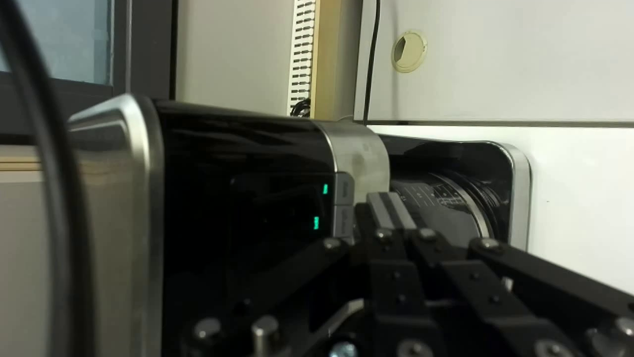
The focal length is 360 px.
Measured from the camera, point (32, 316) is 36 cm away.
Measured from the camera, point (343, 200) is 18 cm away.
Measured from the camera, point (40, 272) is 36 cm away.
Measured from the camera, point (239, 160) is 15 cm away.
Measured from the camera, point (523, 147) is 37 cm away.
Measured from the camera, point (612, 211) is 32 cm away.
